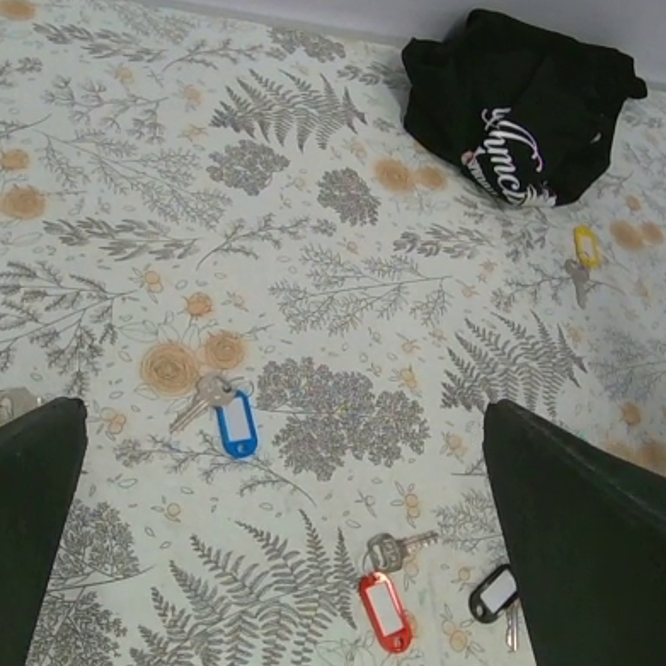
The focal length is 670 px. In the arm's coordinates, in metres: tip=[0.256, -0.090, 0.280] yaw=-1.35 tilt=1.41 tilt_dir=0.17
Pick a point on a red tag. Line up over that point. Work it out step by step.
Red tag: at (382, 602)
Where the gripper would land: (136, 587)
Gap right in the picture ≈ 0.150 m
Gap up in the picture ≈ -0.002 m
Picture right, in the arm's axes = (cos(yaw), sin(yaw)) = (cos(-1.35), sin(-1.35)) = (0.219, -0.976)
Picture up, in the arm's axes = (-sin(yaw), cos(yaw)) = (0.976, 0.219)
Move = gap right × picture right + gap up × picture up = 0.150 × (0.219, -0.976) + (-0.002) × (0.976, 0.219) = (0.031, -0.147) m
New position = tip + move = (0.256, -0.090) + (0.031, -0.147) = (0.287, -0.237) m
Distance to move = √(0.031² + (-0.147)²) = 0.150 m
Lined up to begin with (within 0.02 m)? 0.150 ≥ 0.02, so no
